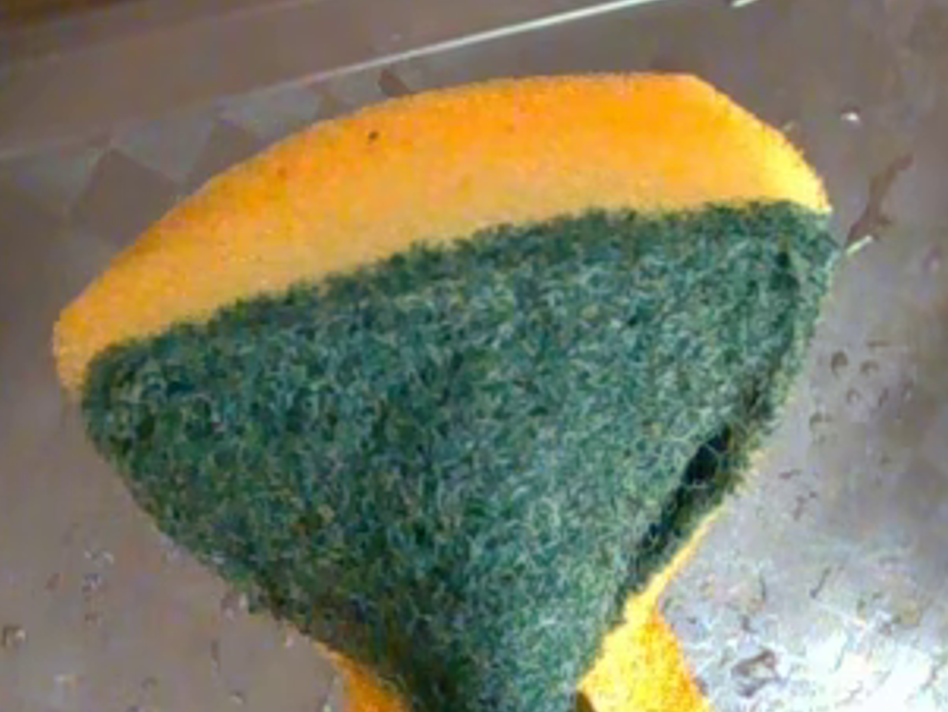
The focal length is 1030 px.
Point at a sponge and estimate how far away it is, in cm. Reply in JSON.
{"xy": [433, 354], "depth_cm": 7.0}
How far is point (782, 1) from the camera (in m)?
0.184
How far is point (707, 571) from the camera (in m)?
0.206
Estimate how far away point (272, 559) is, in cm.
7.5
